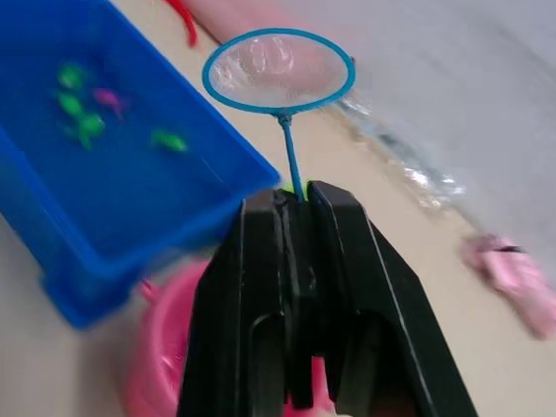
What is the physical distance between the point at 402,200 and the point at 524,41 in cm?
26.4

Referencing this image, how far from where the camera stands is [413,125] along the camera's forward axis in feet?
2.011

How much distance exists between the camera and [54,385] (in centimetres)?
21.9

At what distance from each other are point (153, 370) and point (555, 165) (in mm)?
582

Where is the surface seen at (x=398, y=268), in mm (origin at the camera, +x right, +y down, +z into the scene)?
(20, 10, 66)

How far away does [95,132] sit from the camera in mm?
327

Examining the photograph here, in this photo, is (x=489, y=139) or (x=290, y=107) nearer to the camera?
(x=290, y=107)

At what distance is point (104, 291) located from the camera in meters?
0.226

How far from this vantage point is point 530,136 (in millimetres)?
539

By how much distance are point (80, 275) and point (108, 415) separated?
0.084m

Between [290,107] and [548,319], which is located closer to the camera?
[290,107]

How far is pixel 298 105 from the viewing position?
17.4cm

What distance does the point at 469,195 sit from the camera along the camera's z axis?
0.604m

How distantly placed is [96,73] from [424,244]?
45.9 cm

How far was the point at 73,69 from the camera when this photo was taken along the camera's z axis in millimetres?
359

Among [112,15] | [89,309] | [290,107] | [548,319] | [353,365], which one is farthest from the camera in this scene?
[548,319]

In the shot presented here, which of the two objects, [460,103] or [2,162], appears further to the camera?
[460,103]

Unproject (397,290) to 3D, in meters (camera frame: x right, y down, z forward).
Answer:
(0.019, 0.013, 0.063)

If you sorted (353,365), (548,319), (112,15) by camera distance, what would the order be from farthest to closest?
(548,319) → (112,15) → (353,365)

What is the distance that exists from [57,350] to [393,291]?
9.17 inches

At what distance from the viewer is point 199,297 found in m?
0.065

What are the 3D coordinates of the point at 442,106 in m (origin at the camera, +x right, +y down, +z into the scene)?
(0.251, -0.156, 0.584)
